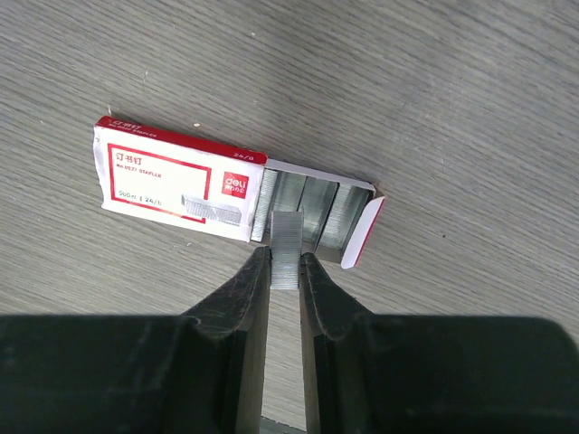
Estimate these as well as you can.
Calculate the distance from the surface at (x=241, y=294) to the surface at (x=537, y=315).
16.2 centimetres or so.
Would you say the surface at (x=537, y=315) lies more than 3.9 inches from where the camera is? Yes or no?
yes
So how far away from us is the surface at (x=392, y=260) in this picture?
It's roughly 16.8 centimetres from the lens.
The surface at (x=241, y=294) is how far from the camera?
9.5 centimetres from the camera.
